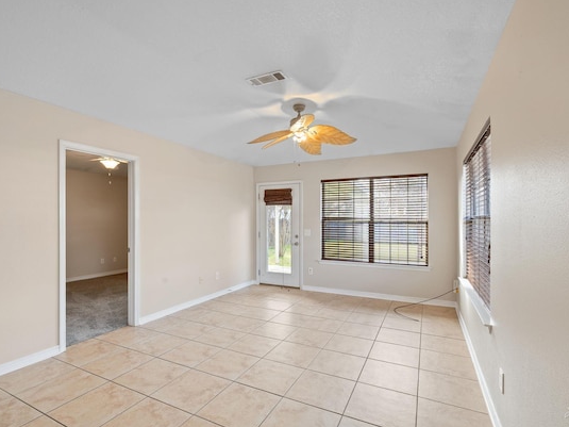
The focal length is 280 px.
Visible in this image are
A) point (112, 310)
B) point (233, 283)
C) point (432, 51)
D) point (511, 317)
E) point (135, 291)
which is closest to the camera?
point (511, 317)

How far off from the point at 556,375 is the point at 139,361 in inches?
122

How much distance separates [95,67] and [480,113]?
10.7ft

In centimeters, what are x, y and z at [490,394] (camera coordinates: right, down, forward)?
(148, 129, 204)

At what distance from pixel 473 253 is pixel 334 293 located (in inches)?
106

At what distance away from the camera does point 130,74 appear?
238 centimetres

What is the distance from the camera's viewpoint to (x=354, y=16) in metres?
1.70

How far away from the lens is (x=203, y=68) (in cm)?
229

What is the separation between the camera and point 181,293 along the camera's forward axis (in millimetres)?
4341

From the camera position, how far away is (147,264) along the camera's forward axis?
3833mm

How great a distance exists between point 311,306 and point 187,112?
3275mm

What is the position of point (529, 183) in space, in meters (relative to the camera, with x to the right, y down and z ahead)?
(1.14, -0.14, 1.33)

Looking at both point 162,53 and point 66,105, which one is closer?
point 162,53

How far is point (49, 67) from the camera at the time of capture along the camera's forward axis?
2.27m

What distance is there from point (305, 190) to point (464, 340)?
11.1ft

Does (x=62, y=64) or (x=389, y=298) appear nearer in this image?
(x=62, y=64)

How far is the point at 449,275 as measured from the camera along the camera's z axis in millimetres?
4414

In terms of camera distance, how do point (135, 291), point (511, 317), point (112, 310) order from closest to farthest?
point (511, 317) < point (135, 291) < point (112, 310)

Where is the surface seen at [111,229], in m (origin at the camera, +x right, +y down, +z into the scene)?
(-4.45, 0.41, 7.29)

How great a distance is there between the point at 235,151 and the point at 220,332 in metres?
2.88

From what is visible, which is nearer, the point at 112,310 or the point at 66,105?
the point at 66,105

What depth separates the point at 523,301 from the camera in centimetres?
140

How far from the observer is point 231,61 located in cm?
217
